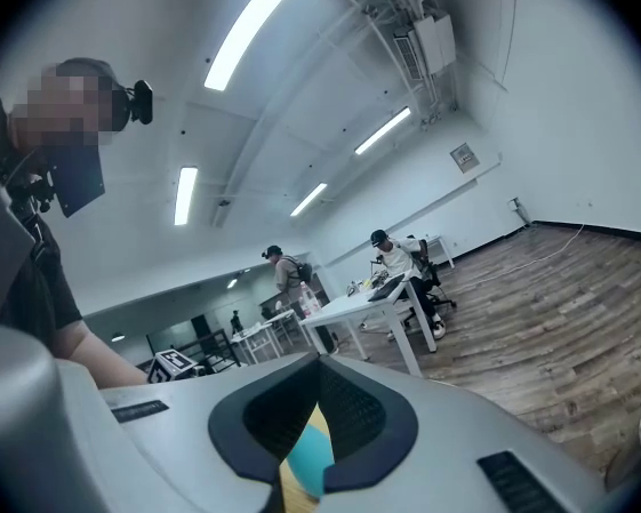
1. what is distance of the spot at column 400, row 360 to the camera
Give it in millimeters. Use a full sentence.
In this image, the depth of the spot at column 400, row 360 is roughly 1494 mm.
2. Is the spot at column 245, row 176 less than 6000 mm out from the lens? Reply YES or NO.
YES.
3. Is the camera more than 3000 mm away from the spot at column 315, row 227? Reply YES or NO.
YES.
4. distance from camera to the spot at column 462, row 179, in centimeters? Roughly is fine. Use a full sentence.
The camera is separated from the spot at column 462, row 179 by 331 cm.
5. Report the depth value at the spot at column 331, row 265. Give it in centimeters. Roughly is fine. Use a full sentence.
The spot at column 331, row 265 lies at roughly 631 cm from the camera.
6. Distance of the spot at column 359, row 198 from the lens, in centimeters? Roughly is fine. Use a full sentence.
The z-distance from the camera to the spot at column 359, row 198 is 507 cm.
